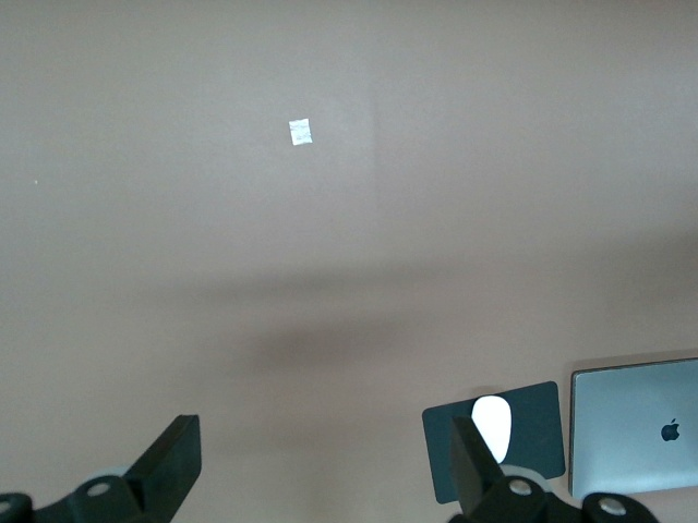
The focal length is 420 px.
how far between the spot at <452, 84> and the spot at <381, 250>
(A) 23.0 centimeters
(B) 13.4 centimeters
A
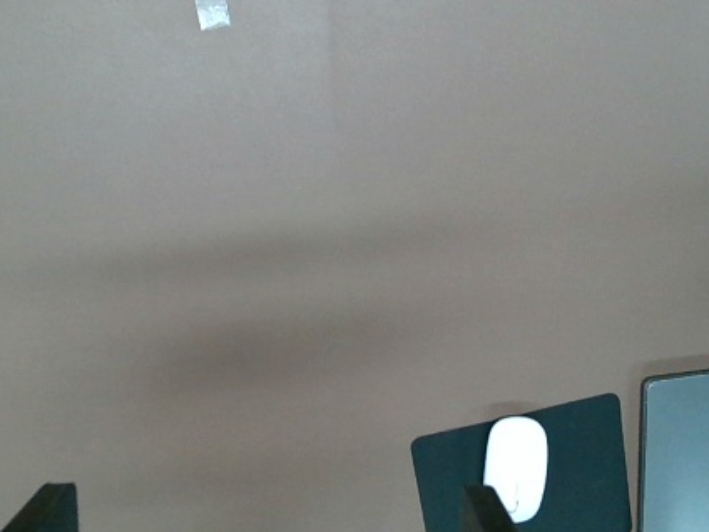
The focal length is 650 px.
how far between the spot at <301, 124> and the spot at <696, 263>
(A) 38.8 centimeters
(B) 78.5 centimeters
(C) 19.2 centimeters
A
